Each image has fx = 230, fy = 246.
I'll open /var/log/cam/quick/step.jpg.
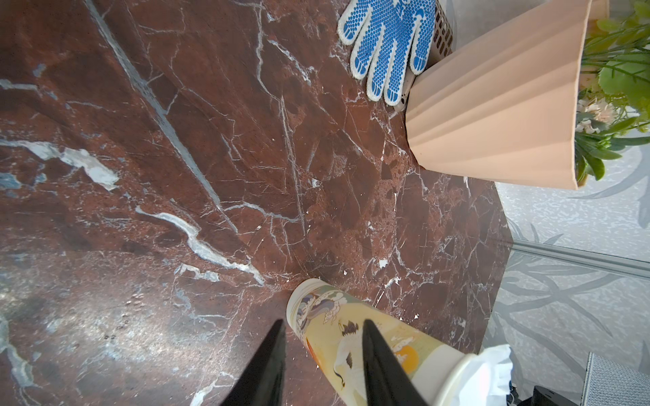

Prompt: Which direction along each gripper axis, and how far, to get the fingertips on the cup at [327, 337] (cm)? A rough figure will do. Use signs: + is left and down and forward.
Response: [0, 9, 6]

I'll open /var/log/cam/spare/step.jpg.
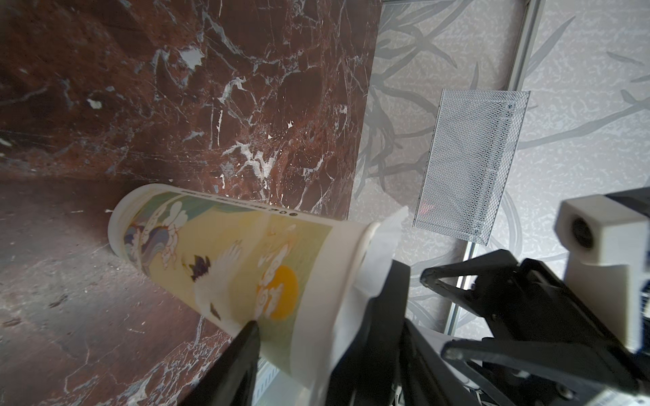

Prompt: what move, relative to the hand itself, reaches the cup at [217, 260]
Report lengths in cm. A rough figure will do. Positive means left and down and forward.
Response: [5, -2, 2]

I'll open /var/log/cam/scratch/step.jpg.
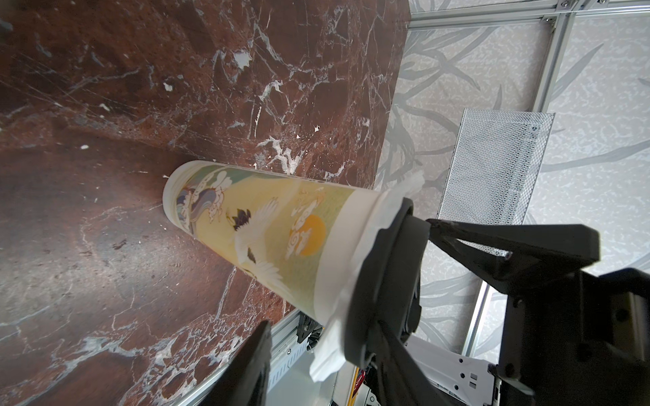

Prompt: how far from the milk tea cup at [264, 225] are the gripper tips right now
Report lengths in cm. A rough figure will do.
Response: 6

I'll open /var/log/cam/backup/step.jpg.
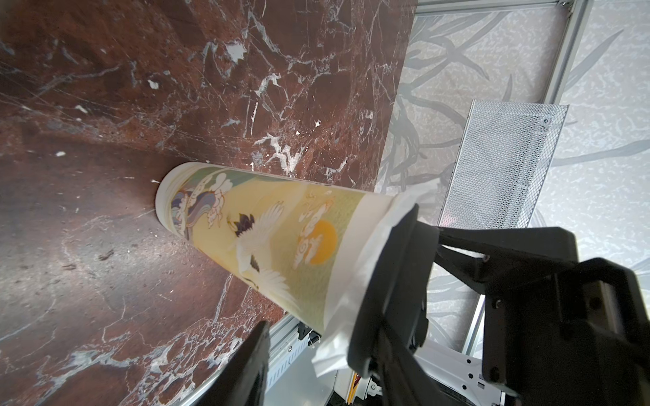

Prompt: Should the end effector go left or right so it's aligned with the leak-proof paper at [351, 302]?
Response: right

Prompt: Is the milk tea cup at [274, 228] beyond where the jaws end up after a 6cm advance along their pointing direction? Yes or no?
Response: No

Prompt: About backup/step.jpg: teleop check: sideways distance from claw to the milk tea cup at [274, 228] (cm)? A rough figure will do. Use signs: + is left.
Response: 2

